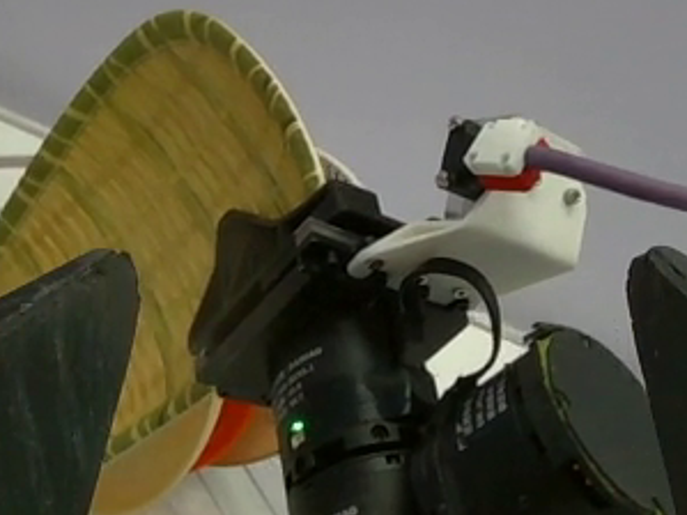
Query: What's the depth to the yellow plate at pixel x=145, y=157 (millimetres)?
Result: From the viewpoint of this photo, the yellow plate at pixel x=145, y=157 is 434 millimetres away.
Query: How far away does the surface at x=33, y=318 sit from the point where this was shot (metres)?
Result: In camera coordinates, the surface at x=33, y=318 has a depth of 0.116 metres.
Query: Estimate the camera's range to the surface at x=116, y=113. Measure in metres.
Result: Seen from the camera, the surface at x=116, y=113 lies at a depth of 0.436 metres.
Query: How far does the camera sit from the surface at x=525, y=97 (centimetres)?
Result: The camera is separated from the surface at x=525, y=97 by 76.8 centimetres.
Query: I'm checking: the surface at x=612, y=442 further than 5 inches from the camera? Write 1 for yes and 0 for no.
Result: 1
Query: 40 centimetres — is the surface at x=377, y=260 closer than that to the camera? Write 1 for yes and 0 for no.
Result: 1
